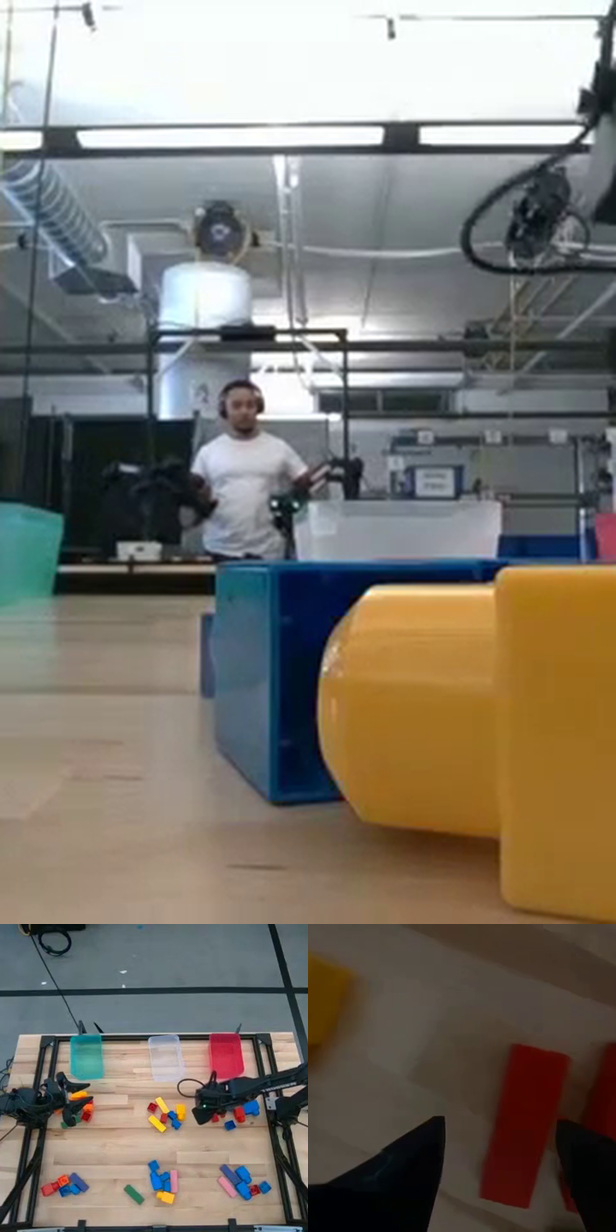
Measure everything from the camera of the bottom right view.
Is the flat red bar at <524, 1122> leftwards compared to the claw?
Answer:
No
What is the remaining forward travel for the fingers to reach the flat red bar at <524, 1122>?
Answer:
0.012 metres
